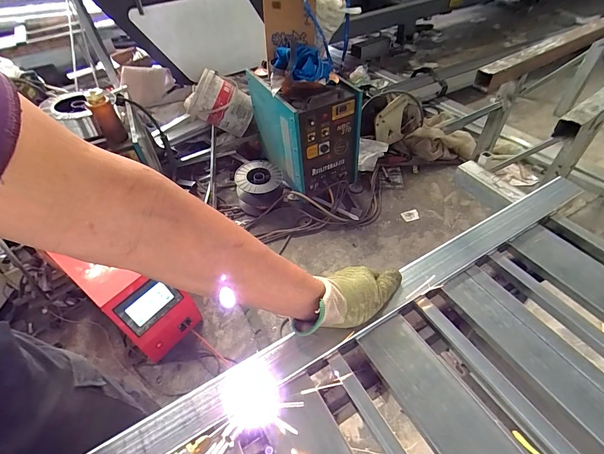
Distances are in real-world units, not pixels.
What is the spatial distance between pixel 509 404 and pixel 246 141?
200.0 centimetres

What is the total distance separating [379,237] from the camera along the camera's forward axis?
175.3 centimetres

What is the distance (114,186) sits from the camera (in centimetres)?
25.7

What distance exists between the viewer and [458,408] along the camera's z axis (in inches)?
15.31

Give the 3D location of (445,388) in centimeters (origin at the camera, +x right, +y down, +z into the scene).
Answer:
(18.0, 20.2, 40.7)

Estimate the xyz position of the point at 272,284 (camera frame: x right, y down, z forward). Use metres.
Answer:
(-0.033, 0.065, 0.363)

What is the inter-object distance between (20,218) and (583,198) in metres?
2.315

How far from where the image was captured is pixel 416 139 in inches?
85.19

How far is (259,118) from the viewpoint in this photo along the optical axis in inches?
75.19

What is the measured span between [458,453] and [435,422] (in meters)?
0.035

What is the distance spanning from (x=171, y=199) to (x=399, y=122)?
2.136 meters

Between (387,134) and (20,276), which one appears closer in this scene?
(20,276)

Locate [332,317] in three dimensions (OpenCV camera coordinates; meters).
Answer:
(0.040, 0.117, 0.418)

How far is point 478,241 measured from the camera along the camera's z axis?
549 mm

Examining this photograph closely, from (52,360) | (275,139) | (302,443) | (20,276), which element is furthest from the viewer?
(275,139)

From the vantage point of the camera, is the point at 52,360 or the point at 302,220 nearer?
the point at 52,360

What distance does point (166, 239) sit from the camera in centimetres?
29.0

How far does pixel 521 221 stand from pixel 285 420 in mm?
502

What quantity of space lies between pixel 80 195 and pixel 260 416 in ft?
1.045

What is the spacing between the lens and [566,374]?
1.344 feet

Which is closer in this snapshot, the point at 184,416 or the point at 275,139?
the point at 184,416

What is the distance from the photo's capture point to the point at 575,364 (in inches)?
16.47

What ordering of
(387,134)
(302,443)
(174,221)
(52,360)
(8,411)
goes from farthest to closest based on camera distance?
(387,134) → (52,360) → (8,411) → (302,443) → (174,221)
